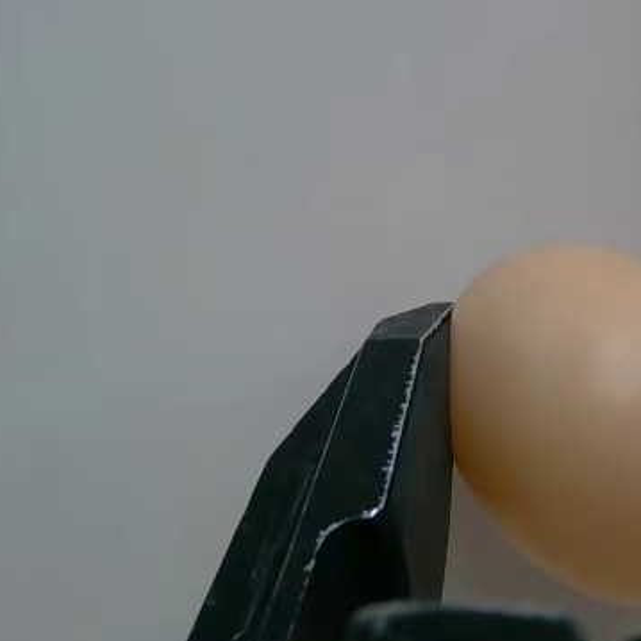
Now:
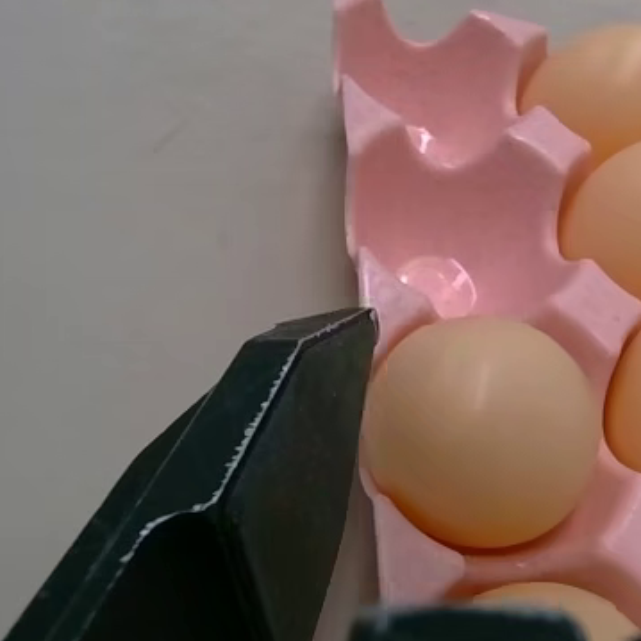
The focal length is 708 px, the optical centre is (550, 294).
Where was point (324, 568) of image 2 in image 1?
on the gripper
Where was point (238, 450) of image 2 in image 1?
on the gripper
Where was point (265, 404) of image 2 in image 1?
on the gripper
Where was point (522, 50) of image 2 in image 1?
out of view
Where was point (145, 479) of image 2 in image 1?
on the gripper
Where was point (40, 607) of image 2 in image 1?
on the gripper
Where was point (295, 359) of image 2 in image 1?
on the gripper
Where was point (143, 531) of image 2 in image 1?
on the gripper
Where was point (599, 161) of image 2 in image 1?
out of view
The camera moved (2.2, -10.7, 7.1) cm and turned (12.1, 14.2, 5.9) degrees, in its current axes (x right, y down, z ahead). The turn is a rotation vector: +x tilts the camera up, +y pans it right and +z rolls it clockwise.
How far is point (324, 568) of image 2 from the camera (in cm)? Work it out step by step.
Same point in image 1: it moves with the camera, so can't triangulate
Estimated depth ≈ 7.8 cm
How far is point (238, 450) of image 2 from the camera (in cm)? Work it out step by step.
Same point in image 1: it moves with the camera, so can't triangulate
Estimated depth ≈ 6.1 cm
